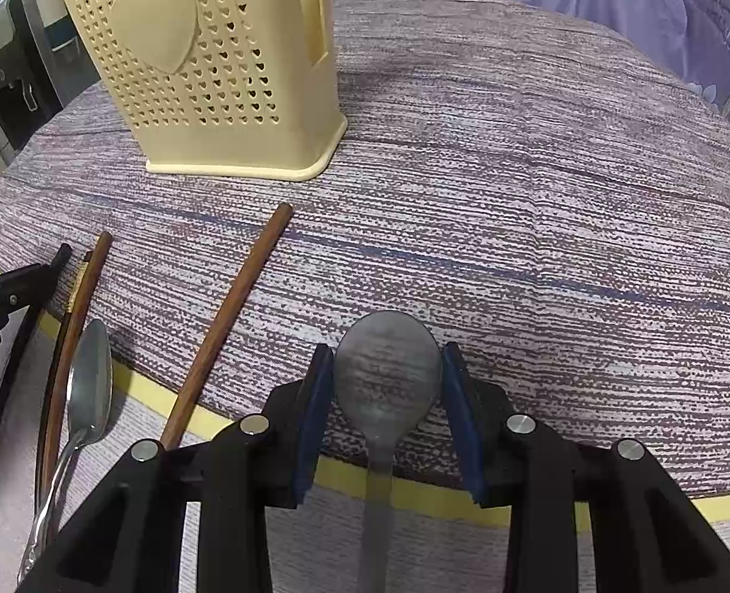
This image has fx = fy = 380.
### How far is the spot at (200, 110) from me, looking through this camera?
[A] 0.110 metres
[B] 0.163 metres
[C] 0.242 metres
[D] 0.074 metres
B

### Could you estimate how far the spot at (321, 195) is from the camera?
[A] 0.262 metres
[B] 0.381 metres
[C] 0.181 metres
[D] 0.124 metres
C

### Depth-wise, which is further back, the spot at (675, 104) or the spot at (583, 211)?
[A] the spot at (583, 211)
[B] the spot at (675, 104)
B

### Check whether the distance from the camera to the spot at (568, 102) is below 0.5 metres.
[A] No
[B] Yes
B

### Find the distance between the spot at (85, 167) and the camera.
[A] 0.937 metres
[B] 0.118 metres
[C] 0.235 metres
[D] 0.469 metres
C

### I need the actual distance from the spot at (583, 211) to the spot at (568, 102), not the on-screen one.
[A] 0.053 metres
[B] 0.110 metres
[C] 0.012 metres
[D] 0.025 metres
B

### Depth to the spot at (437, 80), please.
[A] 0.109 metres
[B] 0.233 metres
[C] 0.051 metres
B

